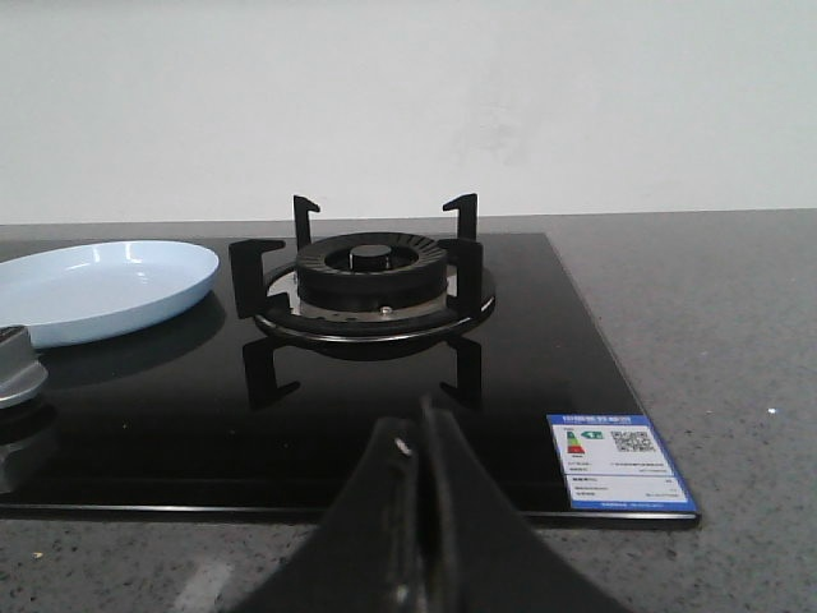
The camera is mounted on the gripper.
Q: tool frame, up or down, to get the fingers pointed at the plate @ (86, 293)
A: down
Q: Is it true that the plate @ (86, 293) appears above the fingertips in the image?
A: yes
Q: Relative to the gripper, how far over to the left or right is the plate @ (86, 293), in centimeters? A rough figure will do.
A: left by 25 centimeters
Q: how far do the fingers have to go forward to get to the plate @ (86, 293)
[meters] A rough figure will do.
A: 0.35 meters
